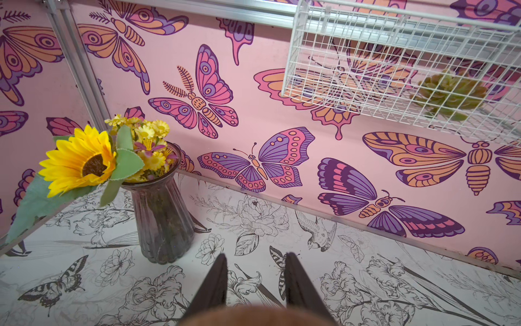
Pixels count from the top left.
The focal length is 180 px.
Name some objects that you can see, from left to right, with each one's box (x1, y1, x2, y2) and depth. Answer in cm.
yellow sunflower: [39, 125, 116, 198], 21.3 cm
small yellow flower: [104, 114, 128, 126], 23.6 cm
glass vase: [122, 143, 194, 264], 31.3 cm
small yellow flower: [125, 170, 146, 183], 23.7 cm
small yellow flower: [135, 125, 155, 140], 23.0 cm
small yellow flower: [138, 151, 166, 171], 23.6 cm
small yellow flower: [152, 120, 170, 138], 25.3 cm
green succulent plant: [410, 69, 488, 121], 21.0 cm

